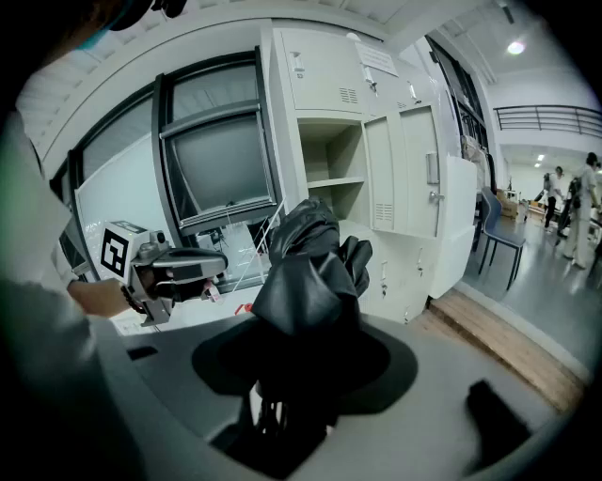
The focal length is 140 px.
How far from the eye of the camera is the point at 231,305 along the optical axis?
1.038m

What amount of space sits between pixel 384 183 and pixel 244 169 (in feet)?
3.548

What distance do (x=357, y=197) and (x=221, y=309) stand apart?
49.70 inches

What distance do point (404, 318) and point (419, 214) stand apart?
3.042 ft

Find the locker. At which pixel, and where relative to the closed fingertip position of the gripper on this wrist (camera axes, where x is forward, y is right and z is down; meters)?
[406,170], offset (0.255, 0.333, -0.271)

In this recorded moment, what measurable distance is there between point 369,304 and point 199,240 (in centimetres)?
138.7

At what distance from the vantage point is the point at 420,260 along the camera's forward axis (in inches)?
27.20

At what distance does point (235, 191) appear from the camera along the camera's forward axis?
3.716 feet

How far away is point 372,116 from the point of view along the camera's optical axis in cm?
40.0

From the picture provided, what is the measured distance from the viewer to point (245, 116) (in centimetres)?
90.2

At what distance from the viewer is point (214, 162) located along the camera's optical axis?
1000mm

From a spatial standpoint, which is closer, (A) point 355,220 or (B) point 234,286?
(A) point 355,220

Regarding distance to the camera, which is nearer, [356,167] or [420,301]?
[356,167]

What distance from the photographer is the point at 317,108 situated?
362 millimetres

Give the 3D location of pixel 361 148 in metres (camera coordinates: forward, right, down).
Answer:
(0.482, 0.233, -0.360)

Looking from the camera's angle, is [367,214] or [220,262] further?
[367,214]

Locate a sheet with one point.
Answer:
(376, 63)

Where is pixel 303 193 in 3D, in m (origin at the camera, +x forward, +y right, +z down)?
(0.437, 0.002, -0.146)

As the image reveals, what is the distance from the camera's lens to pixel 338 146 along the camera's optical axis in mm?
641
